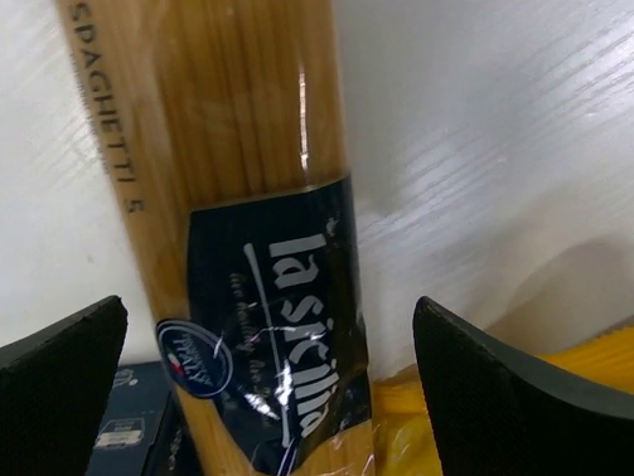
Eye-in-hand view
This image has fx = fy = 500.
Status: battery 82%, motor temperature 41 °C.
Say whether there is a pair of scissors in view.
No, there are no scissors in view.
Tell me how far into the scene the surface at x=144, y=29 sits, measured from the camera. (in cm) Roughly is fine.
about 12 centimeters
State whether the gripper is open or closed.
Open
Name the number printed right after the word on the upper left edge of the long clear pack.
5
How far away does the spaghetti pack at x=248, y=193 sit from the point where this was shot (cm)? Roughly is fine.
about 14 centimeters
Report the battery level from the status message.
82%
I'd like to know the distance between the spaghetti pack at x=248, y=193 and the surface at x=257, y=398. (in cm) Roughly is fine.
about 7 centimeters
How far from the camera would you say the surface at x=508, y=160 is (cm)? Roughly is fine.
about 17 centimeters
